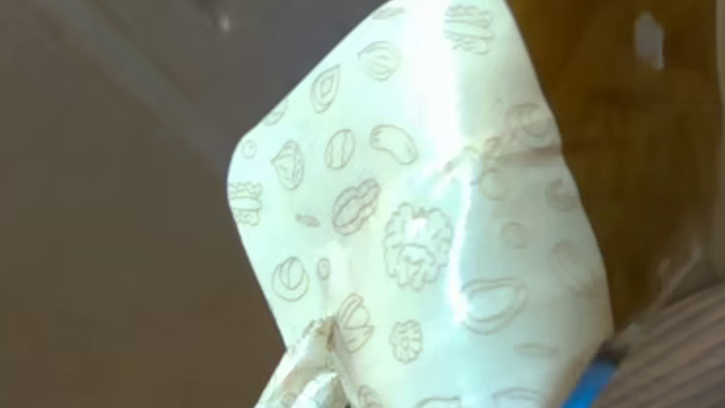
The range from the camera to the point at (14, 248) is 10.9 inches.
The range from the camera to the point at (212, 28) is 8.5 inches.
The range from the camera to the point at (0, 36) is 8.6 inches.
